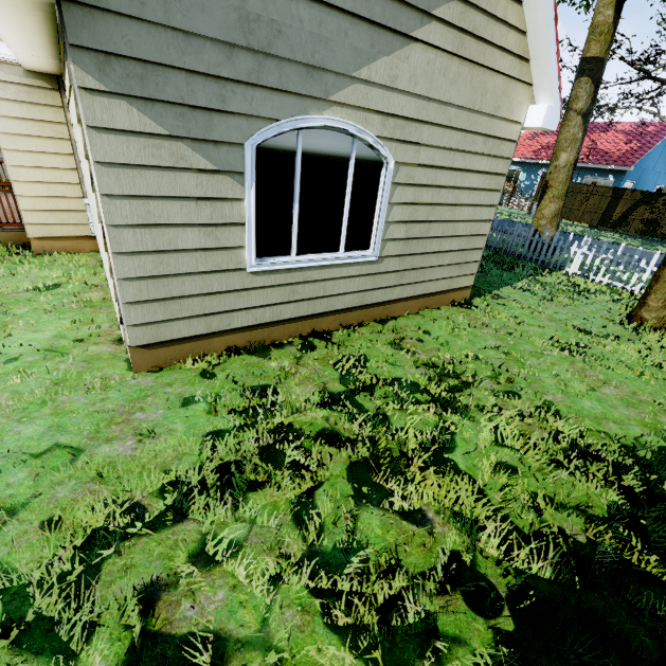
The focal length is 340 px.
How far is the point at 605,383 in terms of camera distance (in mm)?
4597

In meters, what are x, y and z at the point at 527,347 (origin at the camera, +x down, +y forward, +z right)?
(0.23, 5.32, 3.05)

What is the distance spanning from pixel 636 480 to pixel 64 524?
460 cm

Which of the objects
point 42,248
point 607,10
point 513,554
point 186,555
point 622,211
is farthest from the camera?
point 622,211

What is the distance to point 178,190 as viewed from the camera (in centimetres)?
318

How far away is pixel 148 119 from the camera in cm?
283

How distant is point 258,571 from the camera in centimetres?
200

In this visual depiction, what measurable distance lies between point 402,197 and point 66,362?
15.2ft

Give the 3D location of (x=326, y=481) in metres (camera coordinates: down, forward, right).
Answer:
(1.21, 2.77, -0.05)

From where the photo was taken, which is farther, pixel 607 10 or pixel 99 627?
pixel 607 10

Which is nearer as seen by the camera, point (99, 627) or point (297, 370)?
point (99, 627)

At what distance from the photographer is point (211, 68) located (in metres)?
2.91

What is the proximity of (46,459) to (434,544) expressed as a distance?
3051mm

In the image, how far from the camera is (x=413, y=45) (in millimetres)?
3873

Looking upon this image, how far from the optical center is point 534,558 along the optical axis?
7.83 ft

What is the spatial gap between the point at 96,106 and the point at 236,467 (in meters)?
3.06

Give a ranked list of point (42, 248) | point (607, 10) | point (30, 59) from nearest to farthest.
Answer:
point (30, 59)
point (42, 248)
point (607, 10)

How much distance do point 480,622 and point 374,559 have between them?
26.8 inches

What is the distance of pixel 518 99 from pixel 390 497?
597 centimetres

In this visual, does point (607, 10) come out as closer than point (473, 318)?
No

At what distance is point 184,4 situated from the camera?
2.65m

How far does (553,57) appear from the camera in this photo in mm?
4793

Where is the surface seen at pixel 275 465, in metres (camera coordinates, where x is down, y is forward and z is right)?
(1.12, 2.86, -0.48)
